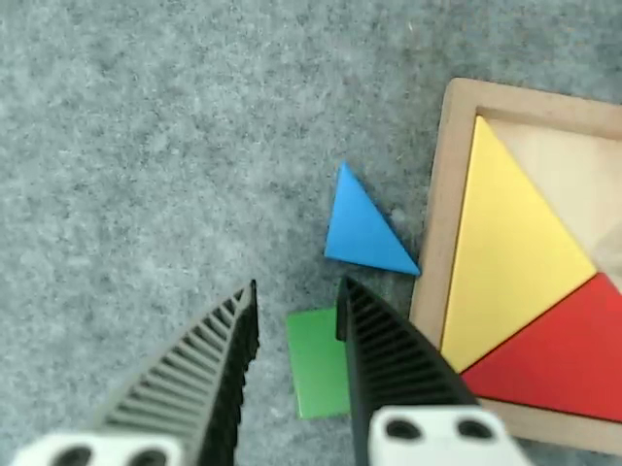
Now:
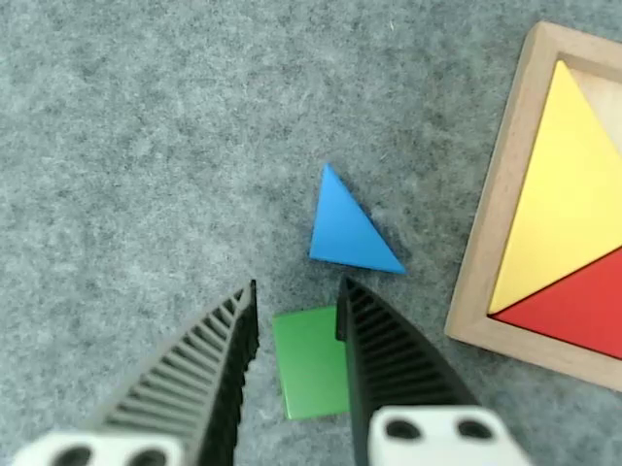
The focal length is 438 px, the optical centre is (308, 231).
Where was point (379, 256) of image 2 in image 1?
[394, 257]
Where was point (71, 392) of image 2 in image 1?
[83, 386]
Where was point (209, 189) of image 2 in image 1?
[225, 186]
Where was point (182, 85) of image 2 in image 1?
[199, 82]
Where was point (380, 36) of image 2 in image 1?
[398, 37]
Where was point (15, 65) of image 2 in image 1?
[33, 58]
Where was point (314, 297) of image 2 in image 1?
[327, 296]
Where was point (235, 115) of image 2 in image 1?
[252, 112]
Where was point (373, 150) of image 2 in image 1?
[390, 151]
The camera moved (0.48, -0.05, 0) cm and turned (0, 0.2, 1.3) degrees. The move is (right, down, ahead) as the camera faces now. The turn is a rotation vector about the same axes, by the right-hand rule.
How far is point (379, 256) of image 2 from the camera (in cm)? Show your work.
Match in image 1: (394, 257)
Lens distortion: small
With the camera's turn undone = (394, 257) rotated by (0, -0.2, -1.3) degrees = (393, 255)
Shift in x = 393 - 379 = 14 px
Pixels from centre = 393 - 308 = 85 px
Depth = (focal length * move right - pixels from centre * move ahead) / shift = (438 * 0.48 - 85 * 0) / 14 = (210.24 - 0) / 14 = 210.24 / 14 = 15.0 cm
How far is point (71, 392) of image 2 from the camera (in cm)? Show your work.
Match in image 1: (83, 386)
Lens distortion: small
With the camera's turn undone = (83, 386) rotated by (0, -0.2, -1.3) degrees = (85, 391)
Shift in x = 85 - 71 = 14 px
Pixels from centre = 85 - 308 = -223 px
Depth = (focal length * move right - pixels from centre * move ahead) / shift = (438 * 0.48 - (-223) * 0) / 14 = (210.24 - 0) / 14 = 210.24 / 14 = 15.0 cm
